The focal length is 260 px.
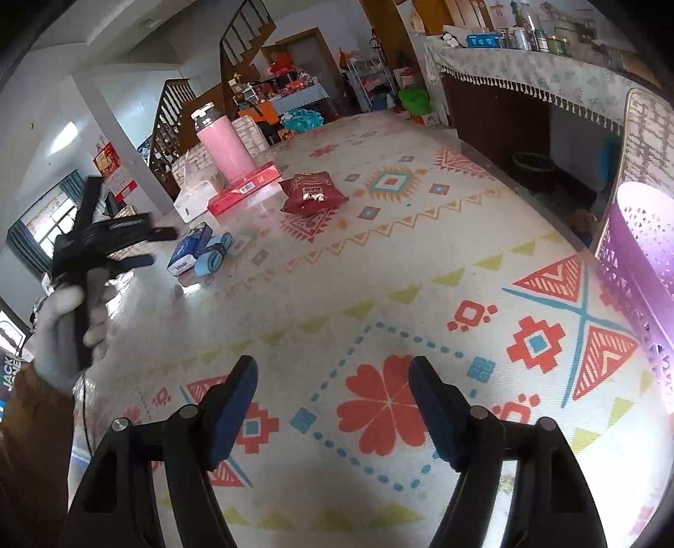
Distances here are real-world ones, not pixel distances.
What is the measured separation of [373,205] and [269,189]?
0.215 metres

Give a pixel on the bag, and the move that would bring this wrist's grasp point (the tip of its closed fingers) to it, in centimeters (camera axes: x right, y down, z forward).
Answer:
(312,194), offset (-2.1, -13.1, 11.2)

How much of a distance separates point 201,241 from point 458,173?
325 mm

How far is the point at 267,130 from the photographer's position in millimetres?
2250

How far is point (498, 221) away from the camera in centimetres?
16.5

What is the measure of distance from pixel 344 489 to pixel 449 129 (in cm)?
294.6

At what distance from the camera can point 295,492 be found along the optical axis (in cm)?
10.4

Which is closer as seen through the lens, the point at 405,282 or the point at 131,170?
the point at 405,282

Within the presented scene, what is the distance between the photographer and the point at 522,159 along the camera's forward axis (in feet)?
3.323

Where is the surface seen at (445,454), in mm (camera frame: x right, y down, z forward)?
(35, 51, 64)

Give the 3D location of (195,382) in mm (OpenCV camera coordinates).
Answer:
(-111, 74, 180)

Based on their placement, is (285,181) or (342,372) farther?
(285,181)

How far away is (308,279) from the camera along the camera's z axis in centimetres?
20.4

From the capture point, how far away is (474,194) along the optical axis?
195 mm

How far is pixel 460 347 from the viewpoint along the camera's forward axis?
123mm

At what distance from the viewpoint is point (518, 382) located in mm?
97

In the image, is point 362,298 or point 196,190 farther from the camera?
point 196,190

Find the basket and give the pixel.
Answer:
(645, 249)

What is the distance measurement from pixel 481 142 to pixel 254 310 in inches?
62.30

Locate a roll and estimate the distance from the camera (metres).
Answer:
(215, 255), 0.274 metres
